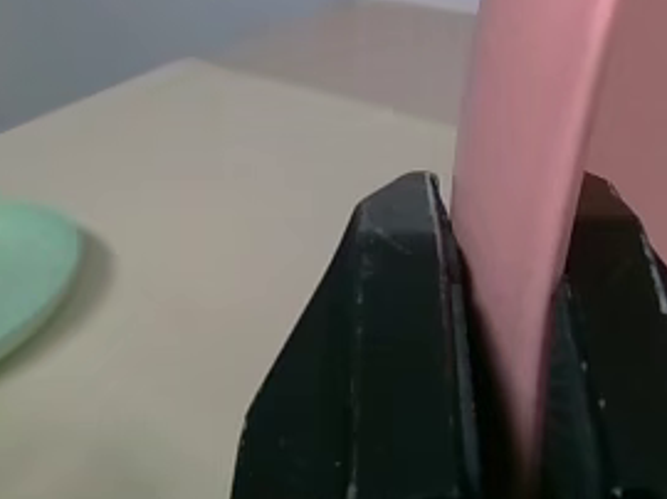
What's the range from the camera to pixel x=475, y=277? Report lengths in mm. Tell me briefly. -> The range from the camera to pixel x=475, y=277 is 72 mm.
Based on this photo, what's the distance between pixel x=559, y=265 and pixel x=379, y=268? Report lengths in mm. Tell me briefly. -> The distance from pixel x=559, y=265 to pixel x=379, y=268 is 13 mm.
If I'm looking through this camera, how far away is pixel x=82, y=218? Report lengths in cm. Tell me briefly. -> Measured from the camera, pixel x=82, y=218 is 64.0 cm away.
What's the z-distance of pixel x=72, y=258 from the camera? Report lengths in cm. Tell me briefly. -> Seen from the camera, pixel x=72, y=258 lies at a depth of 56.3 cm.
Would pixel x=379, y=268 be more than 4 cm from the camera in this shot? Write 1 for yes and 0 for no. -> 1
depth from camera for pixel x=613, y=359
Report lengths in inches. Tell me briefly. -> Pixel x=613, y=359 has a depth from the camera of 2.5 in.
